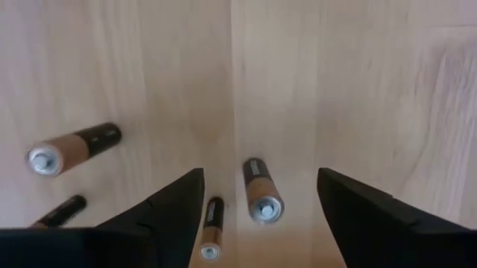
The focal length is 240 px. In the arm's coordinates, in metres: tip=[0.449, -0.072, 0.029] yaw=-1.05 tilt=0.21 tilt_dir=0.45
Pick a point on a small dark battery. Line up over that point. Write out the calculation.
Small dark battery: pixel (60, 215)
Going straight down, the gripper lands at: (263, 175)
Gap right in the picture ≈ -0.101 m
Gap up in the picture ≈ -0.023 m
Picture right, in the arm's axes = (cos(yaw), sin(yaw)) = (cos(-1.05), sin(-1.05)) = (0.498, -0.867)
Picture up, in the arm's axes = (-sin(yaw), cos(yaw)) = (0.867, 0.498)
Move = gap right · picture right + gap up · picture up = -0.101 · (0.498, -0.867) + (-0.023) · (0.867, 0.498) = (-0.070, 0.076) m
New position = tip + move = (0.449, -0.072) + (-0.070, 0.076) = (0.379, 0.004) m
Length of the move = √((-0.070)² + 0.076²) = 0.103 m
Lined up before moving (within 0.02 m)? 0.103 ≥ 0.02, so no
